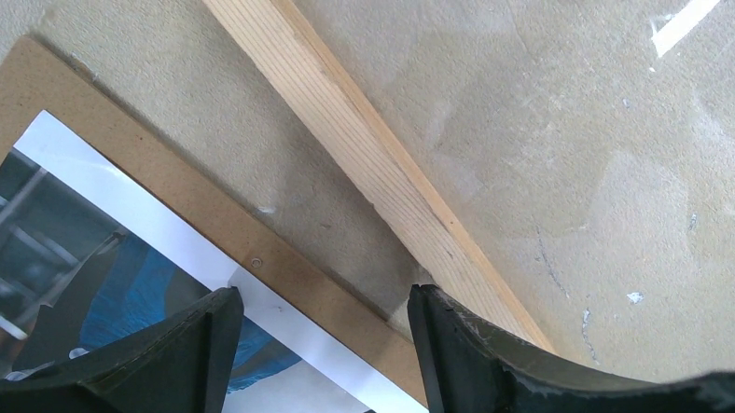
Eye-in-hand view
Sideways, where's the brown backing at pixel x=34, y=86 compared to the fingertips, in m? Left: 0.093 m.
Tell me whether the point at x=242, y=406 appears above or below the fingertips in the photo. Below.
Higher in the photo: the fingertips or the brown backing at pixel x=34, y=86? The brown backing at pixel x=34, y=86.
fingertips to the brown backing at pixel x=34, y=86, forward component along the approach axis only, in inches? About 1.5 in.
